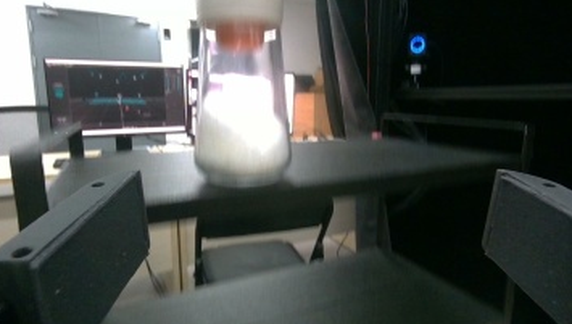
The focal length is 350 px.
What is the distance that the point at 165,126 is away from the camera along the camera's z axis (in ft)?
5.79

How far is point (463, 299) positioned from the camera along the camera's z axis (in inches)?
15.21

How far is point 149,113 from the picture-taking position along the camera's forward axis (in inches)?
67.68

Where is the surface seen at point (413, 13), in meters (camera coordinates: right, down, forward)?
(0.548, -0.640, 1.508)

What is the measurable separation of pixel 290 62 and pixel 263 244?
279.3 centimetres

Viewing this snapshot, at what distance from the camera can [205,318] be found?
1.143ft

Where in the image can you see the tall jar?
(242, 74)

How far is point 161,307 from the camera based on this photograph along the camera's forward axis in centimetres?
36.5

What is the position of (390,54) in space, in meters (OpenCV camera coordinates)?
(0.450, -0.465, 1.510)

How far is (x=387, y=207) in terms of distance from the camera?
162.4 cm

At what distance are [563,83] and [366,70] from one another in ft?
2.31

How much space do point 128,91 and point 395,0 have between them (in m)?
1.28

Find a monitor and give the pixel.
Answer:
(115, 99)

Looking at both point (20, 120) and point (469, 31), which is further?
point (20, 120)

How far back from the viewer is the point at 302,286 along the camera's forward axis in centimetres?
41.2

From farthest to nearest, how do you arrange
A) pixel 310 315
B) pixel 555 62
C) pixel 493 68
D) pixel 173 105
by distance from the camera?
pixel 173 105 > pixel 493 68 > pixel 555 62 > pixel 310 315

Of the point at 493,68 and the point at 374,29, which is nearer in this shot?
the point at 493,68

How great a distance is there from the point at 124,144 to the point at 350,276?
5.258ft

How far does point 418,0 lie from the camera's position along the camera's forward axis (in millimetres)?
1491
